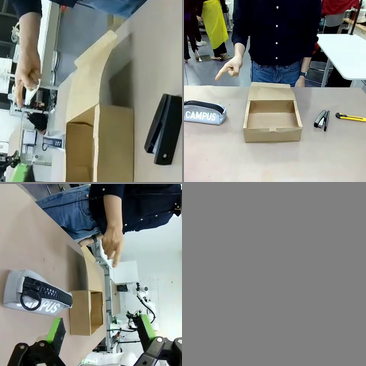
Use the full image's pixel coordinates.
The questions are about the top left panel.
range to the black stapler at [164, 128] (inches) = 18.2
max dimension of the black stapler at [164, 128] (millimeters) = 120
